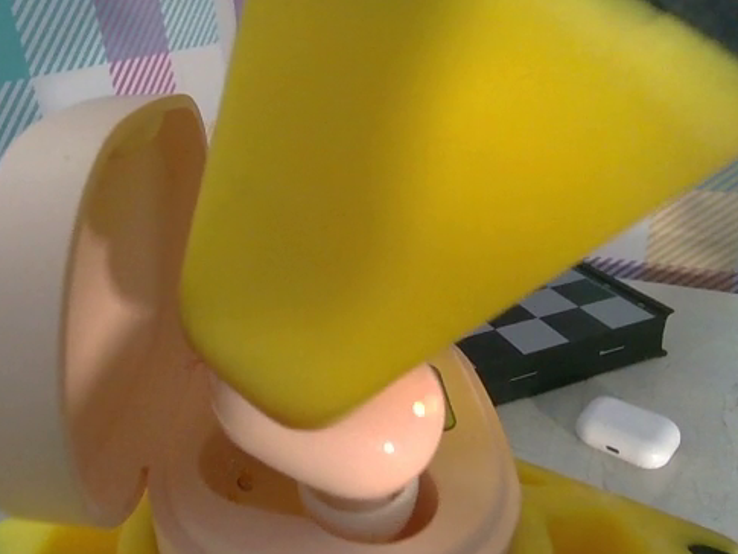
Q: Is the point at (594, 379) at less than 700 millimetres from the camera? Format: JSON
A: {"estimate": true}
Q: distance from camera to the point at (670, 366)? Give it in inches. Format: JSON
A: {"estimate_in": 19.5}
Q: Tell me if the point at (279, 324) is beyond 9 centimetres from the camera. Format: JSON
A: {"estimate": false}
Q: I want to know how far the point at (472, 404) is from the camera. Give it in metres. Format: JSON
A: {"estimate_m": 0.075}
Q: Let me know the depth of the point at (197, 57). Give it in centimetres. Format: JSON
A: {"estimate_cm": 68.6}
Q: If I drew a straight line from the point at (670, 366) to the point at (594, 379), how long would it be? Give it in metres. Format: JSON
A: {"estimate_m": 0.066}
